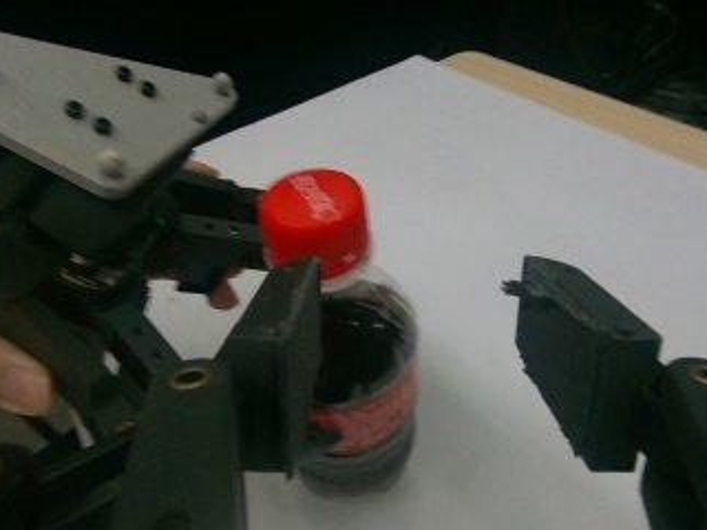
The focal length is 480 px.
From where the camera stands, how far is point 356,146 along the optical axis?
48.0 cm

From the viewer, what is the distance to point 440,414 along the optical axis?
27.1 cm

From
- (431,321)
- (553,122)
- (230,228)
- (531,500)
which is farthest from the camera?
(553,122)

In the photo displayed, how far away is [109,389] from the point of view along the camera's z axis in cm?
14.0

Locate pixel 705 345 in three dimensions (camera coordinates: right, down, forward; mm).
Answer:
(212, 49, 277)

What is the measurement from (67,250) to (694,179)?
44.5 cm

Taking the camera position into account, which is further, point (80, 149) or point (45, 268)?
point (45, 268)

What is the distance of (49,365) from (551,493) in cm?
22.3

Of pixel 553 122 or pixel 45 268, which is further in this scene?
pixel 553 122

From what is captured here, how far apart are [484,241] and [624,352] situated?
0.30 meters

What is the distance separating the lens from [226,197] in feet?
0.67

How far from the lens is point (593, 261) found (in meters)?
0.34

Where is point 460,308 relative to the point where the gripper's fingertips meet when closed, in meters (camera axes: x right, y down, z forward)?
(0.059, 0.023, 0.211)

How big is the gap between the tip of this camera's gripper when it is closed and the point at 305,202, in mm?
42

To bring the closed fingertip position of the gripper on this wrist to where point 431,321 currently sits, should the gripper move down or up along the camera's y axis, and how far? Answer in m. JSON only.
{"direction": "down", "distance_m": 0.031}

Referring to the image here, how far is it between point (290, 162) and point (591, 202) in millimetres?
276

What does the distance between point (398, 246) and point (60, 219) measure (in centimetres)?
26.3

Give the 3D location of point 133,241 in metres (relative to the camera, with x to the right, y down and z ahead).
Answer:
(-0.073, -0.008, 0.163)

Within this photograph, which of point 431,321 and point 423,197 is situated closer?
point 431,321

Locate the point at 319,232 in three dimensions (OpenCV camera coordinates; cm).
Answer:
(-0.9, -0.8, 12.7)

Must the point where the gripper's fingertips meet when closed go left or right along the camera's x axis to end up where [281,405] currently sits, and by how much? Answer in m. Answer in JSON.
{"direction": "left", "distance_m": 0.025}

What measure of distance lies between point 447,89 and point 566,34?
117.4 centimetres

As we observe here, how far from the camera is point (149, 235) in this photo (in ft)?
0.55

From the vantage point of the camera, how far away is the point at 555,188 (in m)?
0.40

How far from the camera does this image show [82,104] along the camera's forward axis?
0.12m

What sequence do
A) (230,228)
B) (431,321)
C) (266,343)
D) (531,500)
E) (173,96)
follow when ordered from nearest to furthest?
1. (266,343)
2. (173,96)
3. (230,228)
4. (531,500)
5. (431,321)

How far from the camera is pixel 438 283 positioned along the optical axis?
0.34m
